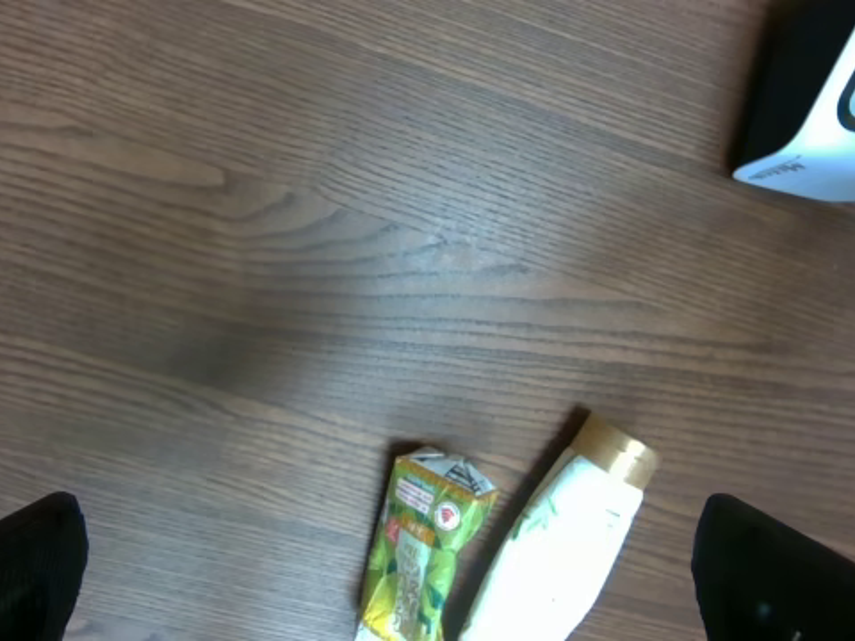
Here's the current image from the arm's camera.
Looking at the gripper, is the pale green packet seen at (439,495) off to its left or its right?
Going by the photo, right.

how far do the fingers have to go forward to get to the pale green packet
In centimeters, please.
The pale green packet: 17 cm.

